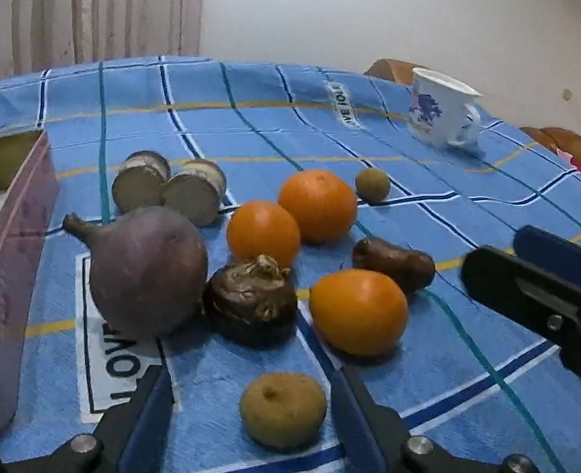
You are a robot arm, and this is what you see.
Work out which of the dark wrinkled fruit at <249, 302> and the large purple fruit at <149, 268> is closer to the camera.
=> The large purple fruit
Check which of the brown date-like fruit at <393, 261> and the blue checked tablecloth at <450, 206> is farther from the camera.
=> The blue checked tablecloth
How far is point <174, 52> located from the brown date-like fruit at <393, 261>? No need to be exact.
=> Roughly 238cm
